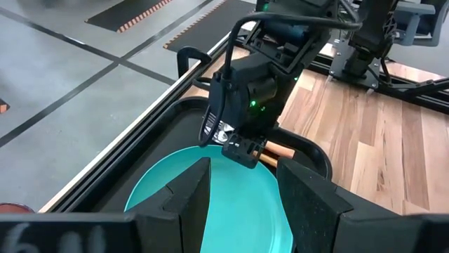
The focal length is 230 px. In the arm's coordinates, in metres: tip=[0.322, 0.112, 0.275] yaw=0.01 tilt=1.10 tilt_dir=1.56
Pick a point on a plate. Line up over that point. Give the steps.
Plate: at (247, 228)
Going straight down, the gripper lands: below the image
Gap right in the image ≈ 0.034 m
Gap up in the image ≈ 0.069 m
Image right, in the arm's axes = (cos(yaw), sin(yaw)) = (cos(0.01), sin(0.01)) = (1.000, 0.010)
Image up, in the arm's axes = (-sin(yaw), cos(yaw)) = (-0.010, 1.000)
Move = gap right * image right + gap up * image up = 0.034 * (1.000, 0.010) + 0.069 * (-0.010, 1.000) = (0.033, 0.069) m
New position = tip + move = (0.322, 0.112) + (0.033, 0.069) = (0.355, 0.181) m
Distance to move = sqrt(0.033^2 + 0.069^2) = 0.076 m
Already lined up (within 0.02 m)? 0.076 >= 0.02, so no
